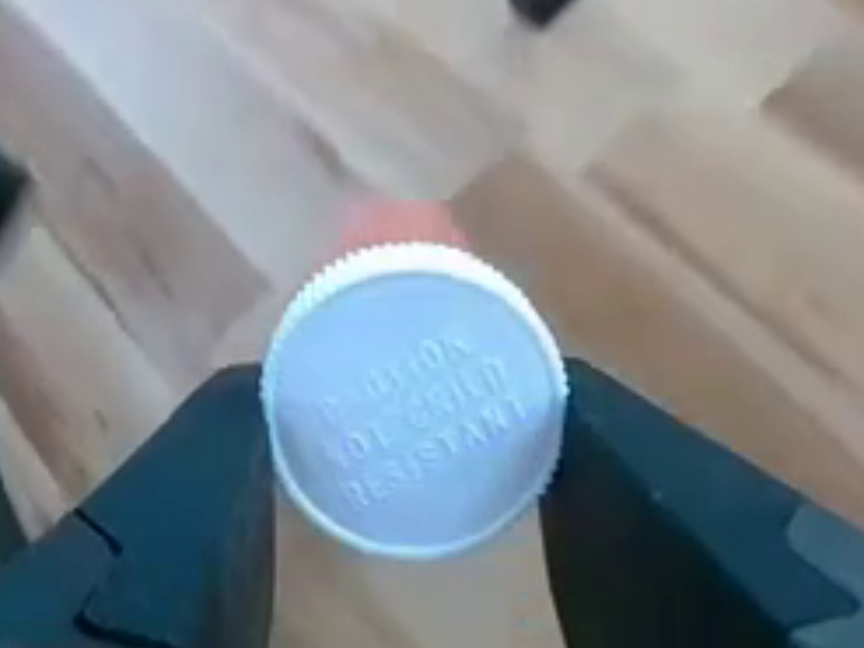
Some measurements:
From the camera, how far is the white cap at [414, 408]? about 9 cm
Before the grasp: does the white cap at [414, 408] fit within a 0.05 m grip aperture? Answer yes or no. yes
